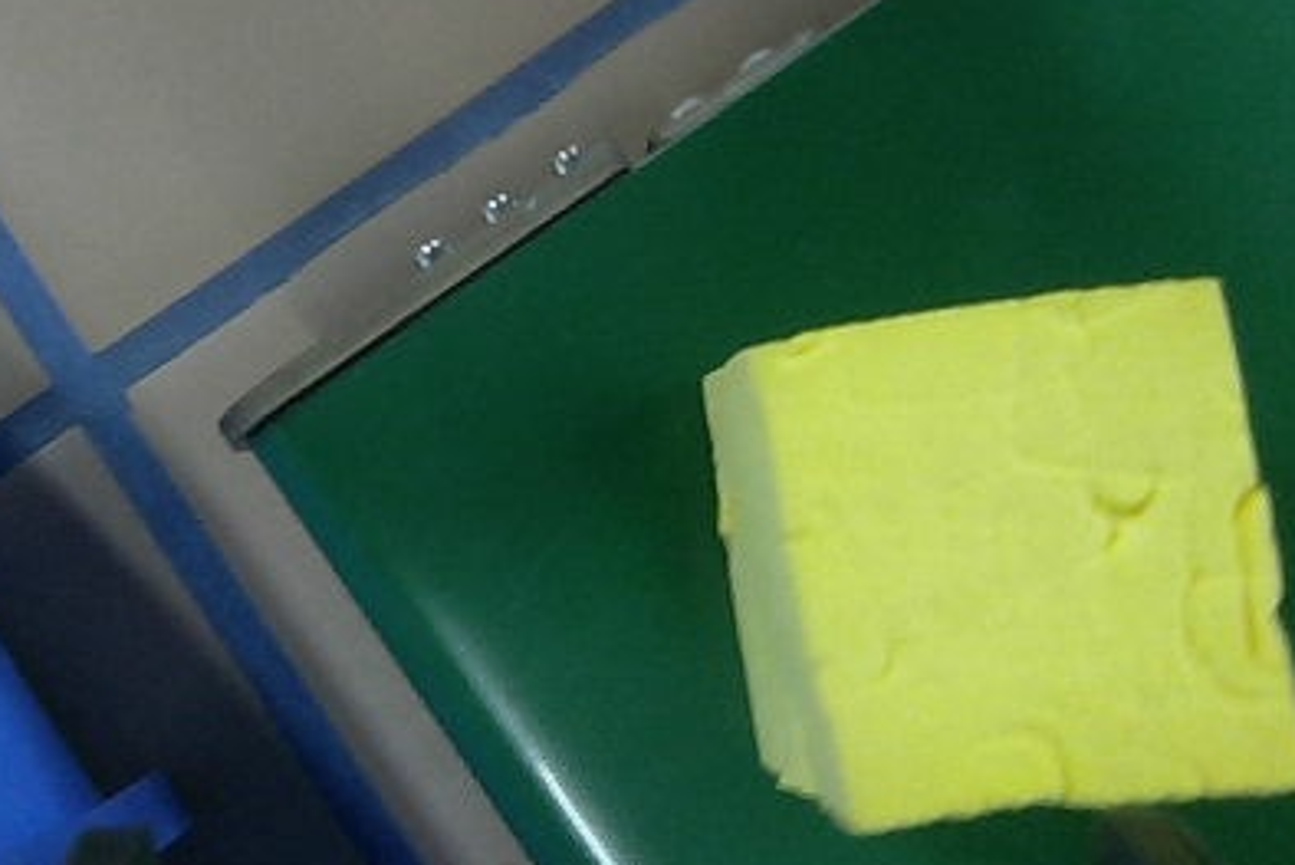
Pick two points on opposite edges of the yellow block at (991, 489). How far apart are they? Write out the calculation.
Physical span ≈ 6.1 cm
Edges: (961, 310), (1043, 800)
Apparent span = sqrt((1043 - 961)^2 + (800 - 310)^2) = 497 px
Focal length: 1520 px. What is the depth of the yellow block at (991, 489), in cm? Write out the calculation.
Depth = focal length * physical span / apparent span = 1520 * 6.1 / 497 = 18.7 cm
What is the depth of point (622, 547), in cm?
23.9
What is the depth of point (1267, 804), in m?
0.228
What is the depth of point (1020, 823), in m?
0.230
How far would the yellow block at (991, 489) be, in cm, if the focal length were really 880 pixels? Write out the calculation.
Depth = focal length * physical span / apparent span = 880 * 6.1 / 497 = 10.8 cm
